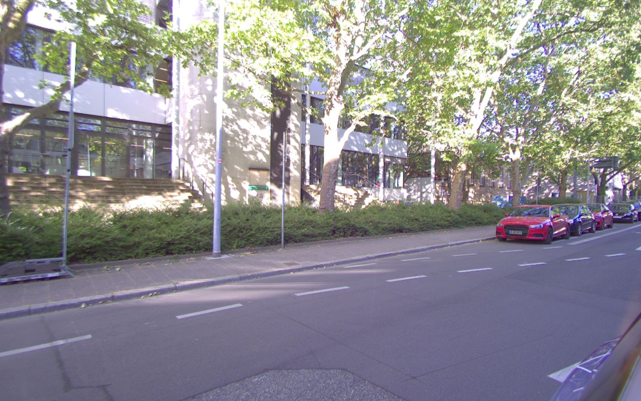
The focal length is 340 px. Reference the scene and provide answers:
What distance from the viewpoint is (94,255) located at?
6896mm

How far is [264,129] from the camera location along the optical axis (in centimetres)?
1852

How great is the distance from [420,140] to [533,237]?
99.1ft

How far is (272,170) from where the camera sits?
18939mm

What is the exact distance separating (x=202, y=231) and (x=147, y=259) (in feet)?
5.19

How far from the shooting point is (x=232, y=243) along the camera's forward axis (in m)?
8.99

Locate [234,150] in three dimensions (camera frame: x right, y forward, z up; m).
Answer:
(-4.42, 17.41, 2.46)

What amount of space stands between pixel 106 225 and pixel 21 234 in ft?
4.99

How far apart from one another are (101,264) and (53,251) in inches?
32.7

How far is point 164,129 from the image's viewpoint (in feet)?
79.5

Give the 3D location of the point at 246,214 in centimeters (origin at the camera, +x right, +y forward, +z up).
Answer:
(-224, 1023, -41)

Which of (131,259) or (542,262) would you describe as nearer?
(131,259)

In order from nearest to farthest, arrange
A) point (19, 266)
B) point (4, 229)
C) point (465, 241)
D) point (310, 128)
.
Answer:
1. point (19, 266)
2. point (4, 229)
3. point (465, 241)
4. point (310, 128)

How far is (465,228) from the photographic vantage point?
1651 centimetres

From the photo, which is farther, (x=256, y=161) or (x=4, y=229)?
(x=256, y=161)

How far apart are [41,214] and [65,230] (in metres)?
1.28

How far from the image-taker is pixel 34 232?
6453 millimetres

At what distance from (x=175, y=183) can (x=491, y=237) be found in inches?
561

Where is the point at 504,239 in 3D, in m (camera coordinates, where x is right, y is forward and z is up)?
(7.22, 13.48, -1.49)

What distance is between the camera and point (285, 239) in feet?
32.7

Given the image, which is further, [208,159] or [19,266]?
[208,159]

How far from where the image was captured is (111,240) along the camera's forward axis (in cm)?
712

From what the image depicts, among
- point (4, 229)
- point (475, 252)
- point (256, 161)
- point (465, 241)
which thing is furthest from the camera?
point (256, 161)
